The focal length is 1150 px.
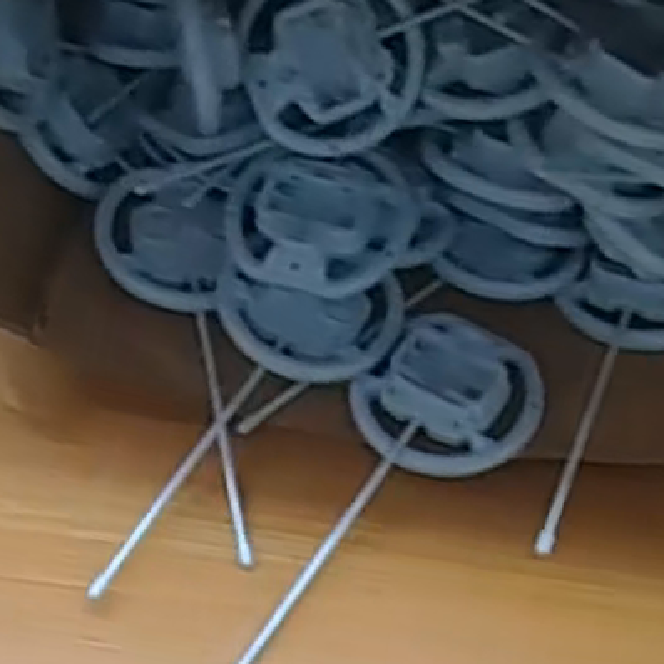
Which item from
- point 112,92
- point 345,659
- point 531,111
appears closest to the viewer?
point 345,659

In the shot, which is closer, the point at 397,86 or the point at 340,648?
the point at 340,648

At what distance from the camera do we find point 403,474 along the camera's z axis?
60.6 cm

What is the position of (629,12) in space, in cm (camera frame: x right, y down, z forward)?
(15.6, -16.7, 59.6)

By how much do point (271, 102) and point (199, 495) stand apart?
0.712ft

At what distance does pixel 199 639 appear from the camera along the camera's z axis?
555 millimetres

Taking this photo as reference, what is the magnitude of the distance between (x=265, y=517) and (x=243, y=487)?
0.069ft

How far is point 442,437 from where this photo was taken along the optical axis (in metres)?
0.611

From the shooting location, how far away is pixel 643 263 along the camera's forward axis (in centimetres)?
62.4

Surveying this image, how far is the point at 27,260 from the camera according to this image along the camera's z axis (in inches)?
25.07

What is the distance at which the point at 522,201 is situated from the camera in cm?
65.1

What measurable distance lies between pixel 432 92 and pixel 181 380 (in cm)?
22.0

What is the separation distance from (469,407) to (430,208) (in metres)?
0.135

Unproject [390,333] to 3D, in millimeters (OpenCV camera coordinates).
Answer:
(33, 1, 643)

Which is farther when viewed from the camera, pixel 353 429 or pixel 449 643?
pixel 353 429

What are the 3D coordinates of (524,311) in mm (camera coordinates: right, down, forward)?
(114, -12, 673)

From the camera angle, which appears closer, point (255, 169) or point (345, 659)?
point (345, 659)

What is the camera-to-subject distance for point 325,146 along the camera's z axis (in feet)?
2.109

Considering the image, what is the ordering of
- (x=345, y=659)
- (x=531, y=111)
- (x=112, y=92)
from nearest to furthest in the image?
(x=345, y=659) → (x=531, y=111) → (x=112, y=92)

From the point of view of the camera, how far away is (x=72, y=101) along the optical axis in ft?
2.209

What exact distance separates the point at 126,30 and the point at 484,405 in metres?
0.308

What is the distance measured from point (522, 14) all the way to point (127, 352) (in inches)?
11.49

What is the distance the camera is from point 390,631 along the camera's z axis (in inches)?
22.18
